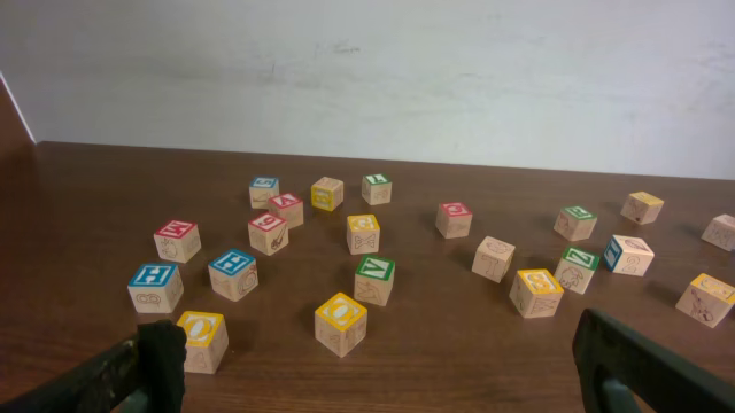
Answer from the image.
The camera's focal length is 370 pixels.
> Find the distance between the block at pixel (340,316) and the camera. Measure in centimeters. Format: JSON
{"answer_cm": 29}
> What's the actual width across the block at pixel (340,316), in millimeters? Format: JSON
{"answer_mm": 43}
